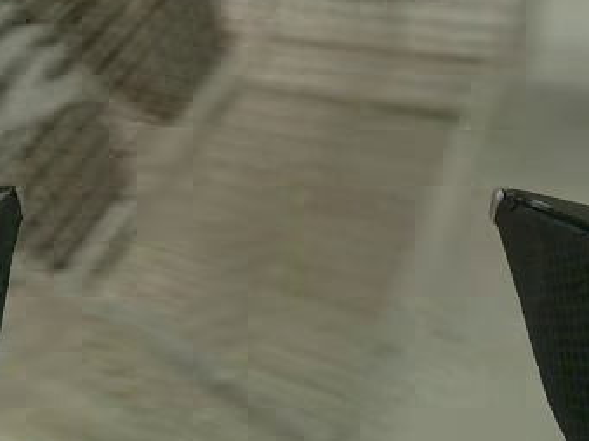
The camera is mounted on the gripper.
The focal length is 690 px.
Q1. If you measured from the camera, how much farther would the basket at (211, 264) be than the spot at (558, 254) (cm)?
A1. 24.2 cm

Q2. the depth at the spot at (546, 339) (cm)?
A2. 9.5 cm

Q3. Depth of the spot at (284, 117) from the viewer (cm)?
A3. 39.7 cm

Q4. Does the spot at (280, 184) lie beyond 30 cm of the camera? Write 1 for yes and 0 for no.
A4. 1

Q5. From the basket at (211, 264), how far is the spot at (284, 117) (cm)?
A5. 10.9 cm

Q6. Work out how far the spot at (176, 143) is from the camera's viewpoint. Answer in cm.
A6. 39.1 cm

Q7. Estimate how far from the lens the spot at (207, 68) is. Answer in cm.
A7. 39.4 cm

